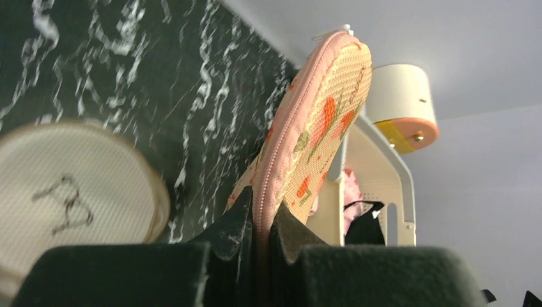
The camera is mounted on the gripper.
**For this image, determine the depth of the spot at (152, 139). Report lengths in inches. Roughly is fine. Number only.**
15

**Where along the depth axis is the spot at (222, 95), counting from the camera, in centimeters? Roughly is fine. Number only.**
50

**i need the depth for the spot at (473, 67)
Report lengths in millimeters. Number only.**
697

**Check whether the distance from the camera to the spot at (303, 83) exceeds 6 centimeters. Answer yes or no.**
Yes.

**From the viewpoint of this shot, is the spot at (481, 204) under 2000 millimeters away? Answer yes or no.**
Yes.

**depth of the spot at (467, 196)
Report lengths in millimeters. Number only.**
809

